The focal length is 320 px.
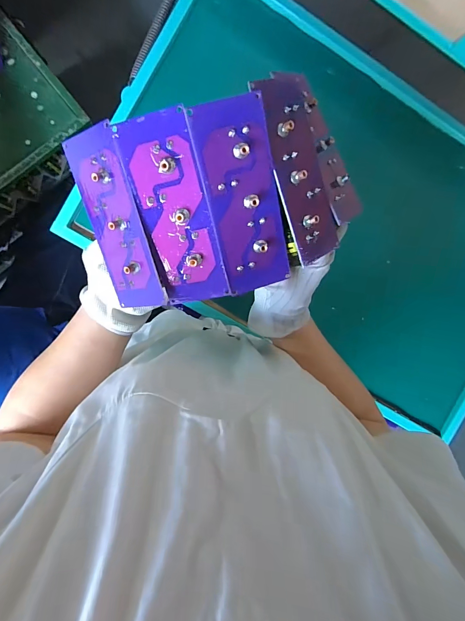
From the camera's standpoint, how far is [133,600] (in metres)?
0.154

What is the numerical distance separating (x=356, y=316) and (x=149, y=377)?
834mm

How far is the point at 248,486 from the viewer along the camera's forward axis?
199 millimetres

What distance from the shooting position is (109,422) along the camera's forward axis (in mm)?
220

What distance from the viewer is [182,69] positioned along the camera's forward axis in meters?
0.597

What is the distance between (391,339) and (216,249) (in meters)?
0.781

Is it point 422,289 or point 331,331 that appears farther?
point 331,331

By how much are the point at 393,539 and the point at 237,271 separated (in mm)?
205

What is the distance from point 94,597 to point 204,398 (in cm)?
11.8

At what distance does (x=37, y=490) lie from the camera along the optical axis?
0.184 m

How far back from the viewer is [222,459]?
0.205m

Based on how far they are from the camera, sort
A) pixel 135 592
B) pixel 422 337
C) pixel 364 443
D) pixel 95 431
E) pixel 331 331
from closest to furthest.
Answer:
pixel 135 592 < pixel 95 431 < pixel 364 443 < pixel 422 337 < pixel 331 331

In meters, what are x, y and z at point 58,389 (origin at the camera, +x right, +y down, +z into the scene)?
(-0.177, 0.080, 0.325)

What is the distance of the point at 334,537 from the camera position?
18.8 centimetres

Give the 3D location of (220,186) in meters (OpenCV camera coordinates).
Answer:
(-0.009, -0.090, 0.232)

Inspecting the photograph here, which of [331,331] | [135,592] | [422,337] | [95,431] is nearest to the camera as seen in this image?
[135,592]

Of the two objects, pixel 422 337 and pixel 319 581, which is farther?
pixel 422 337

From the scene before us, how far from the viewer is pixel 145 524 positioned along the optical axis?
177mm

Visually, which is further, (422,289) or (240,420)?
(422,289)

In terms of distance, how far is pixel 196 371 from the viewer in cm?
26.5

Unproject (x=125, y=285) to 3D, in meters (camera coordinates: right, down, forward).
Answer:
(-0.093, -0.021, 0.275)

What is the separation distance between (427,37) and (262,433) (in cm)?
64.3

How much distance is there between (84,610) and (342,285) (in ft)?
3.118
